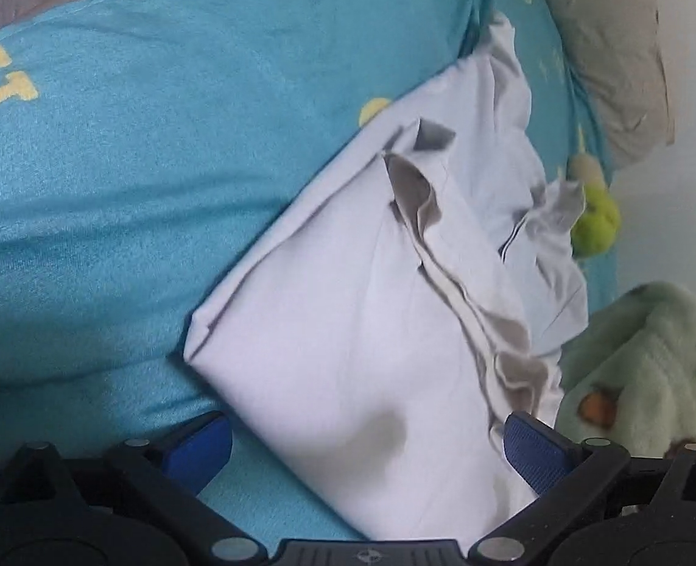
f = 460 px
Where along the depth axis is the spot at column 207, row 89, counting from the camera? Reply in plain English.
The camera sees the spot at column 207, row 89 at a depth of 165 millimeters.
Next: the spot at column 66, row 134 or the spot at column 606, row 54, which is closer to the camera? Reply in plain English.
From the camera's viewpoint, the closer of the spot at column 66, row 134 and the spot at column 606, row 54 is the spot at column 66, row 134.
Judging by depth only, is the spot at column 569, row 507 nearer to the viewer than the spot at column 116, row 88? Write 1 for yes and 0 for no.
1
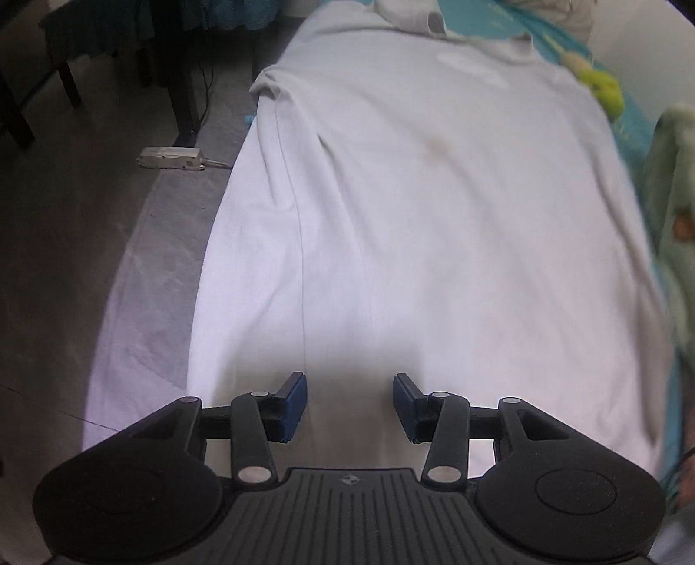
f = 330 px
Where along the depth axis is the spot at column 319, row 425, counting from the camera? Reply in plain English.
The camera sees the spot at column 319, row 425 at a depth of 160 millimeters.
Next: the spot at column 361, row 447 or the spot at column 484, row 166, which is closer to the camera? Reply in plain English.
From the camera's viewpoint, the closer of the spot at column 361, row 447 and the spot at column 484, row 166 is the spot at column 361, row 447.
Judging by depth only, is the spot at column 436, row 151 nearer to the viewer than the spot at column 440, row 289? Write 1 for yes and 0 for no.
0
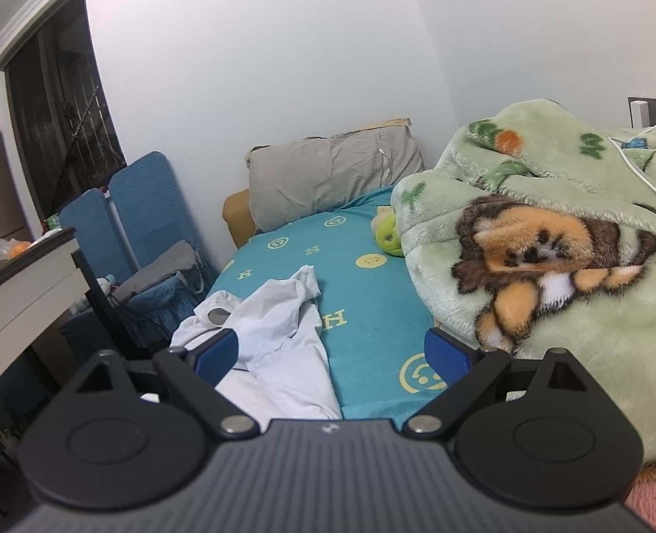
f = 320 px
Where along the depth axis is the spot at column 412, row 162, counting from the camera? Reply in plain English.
The camera sees the spot at column 412, row 162 at a depth of 1079 millimeters.
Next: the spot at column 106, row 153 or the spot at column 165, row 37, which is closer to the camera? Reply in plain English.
From the camera's viewpoint, the closer of the spot at column 106, row 153 and the spot at column 165, row 37 is the spot at column 165, row 37.
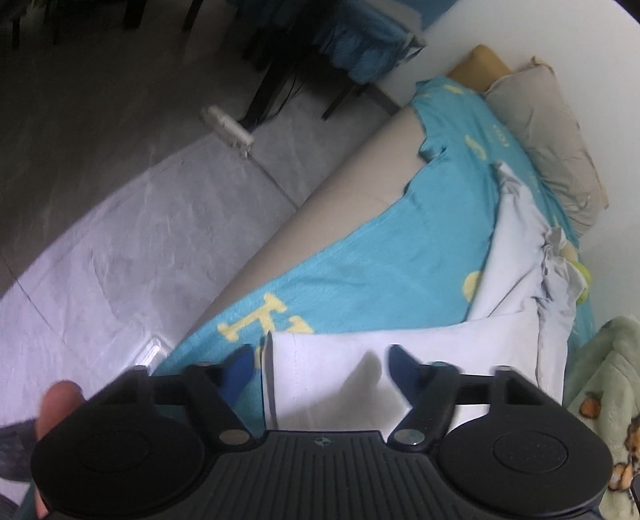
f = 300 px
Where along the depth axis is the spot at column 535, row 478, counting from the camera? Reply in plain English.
The camera sees the spot at column 535, row 478 at a depth of 37 millimeters.
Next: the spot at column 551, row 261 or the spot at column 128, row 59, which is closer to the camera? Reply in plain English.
From the camera's viewpoint, the closer of the spot at column 551, row 261 and the spot at column 128, row 59 is the spot at column 551, row 261.
